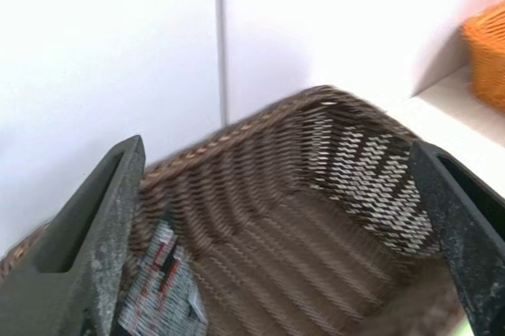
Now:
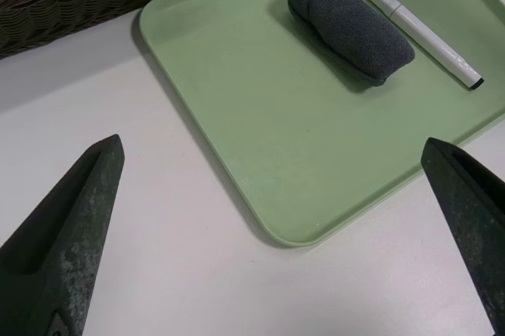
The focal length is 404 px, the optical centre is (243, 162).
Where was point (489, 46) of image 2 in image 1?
out of view
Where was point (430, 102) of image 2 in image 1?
out of view
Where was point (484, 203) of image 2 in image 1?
on the gripper
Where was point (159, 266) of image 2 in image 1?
out of view
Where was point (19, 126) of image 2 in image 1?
out of view
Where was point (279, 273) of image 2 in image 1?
out of view
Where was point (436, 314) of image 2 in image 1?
out of view
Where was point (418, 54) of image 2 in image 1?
out of view
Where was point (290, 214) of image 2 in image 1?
out of view
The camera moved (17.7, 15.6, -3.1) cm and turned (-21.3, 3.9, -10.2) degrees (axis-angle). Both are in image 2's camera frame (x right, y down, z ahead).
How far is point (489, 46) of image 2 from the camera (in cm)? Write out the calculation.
In image 1: out of view, so can't triangulate
Depth by eye ≈ 43.9 cm
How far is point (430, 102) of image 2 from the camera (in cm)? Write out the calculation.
In image 1: out of view, so can't triangulate
Depth by eye ≈ 39.9 cm
